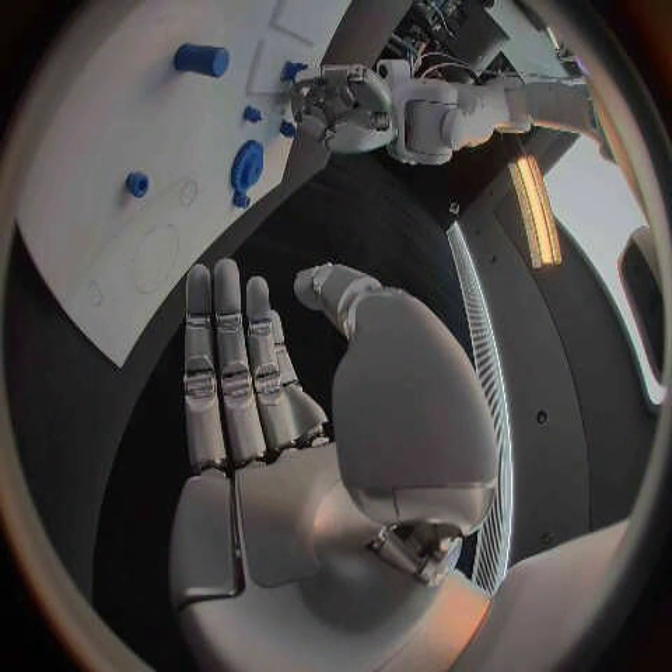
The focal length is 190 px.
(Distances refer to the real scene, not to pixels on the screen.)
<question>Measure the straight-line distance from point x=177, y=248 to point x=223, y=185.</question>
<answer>8.4 centimeters.</answer>
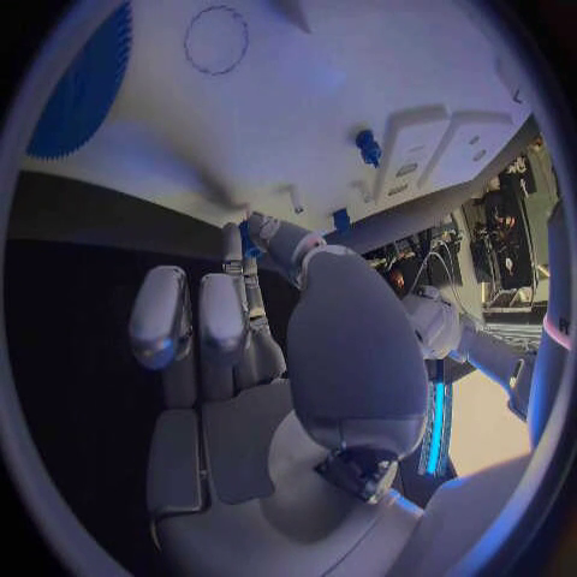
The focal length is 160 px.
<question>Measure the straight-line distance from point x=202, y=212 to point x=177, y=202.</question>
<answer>2.4 centimeters.</answer>
